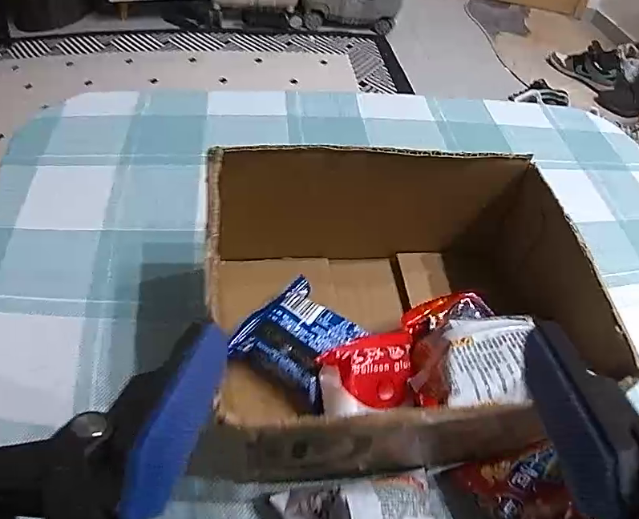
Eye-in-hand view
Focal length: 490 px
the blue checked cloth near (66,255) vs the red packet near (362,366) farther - The blue checked cloth
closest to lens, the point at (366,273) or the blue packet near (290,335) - The blue packet near (290,335)
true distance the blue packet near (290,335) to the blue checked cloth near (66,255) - 0.213 metres
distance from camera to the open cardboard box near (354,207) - 0.353 metres
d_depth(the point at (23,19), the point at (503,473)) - 1.231 metres
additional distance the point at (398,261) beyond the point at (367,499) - 0.160 metres
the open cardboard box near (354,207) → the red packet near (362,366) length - 0.118 metres
